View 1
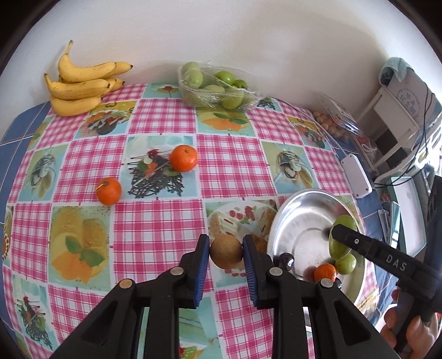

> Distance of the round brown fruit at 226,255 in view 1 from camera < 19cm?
Yes.
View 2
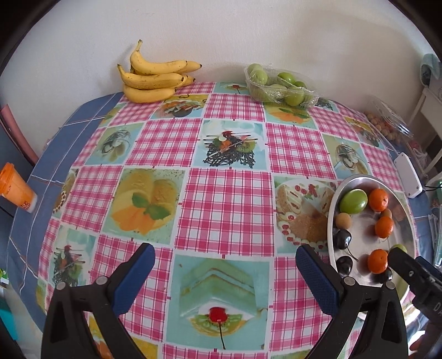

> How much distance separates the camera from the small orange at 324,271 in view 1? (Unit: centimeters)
Approximately 20.2cm.
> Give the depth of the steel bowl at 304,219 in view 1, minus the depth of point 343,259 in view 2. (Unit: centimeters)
10.0cm.
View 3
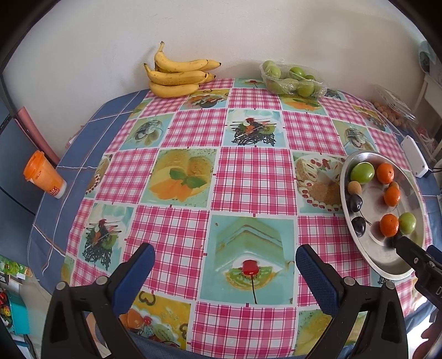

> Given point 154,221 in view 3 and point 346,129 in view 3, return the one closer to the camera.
Point 154,221 in view 3.
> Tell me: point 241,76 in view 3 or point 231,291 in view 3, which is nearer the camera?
Point 231,291 in view 3.
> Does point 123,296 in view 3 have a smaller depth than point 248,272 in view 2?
Yes.
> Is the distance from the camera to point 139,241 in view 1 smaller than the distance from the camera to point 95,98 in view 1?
Yes.
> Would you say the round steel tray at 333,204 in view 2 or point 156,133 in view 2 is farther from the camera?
Point 156,133 in view 2.
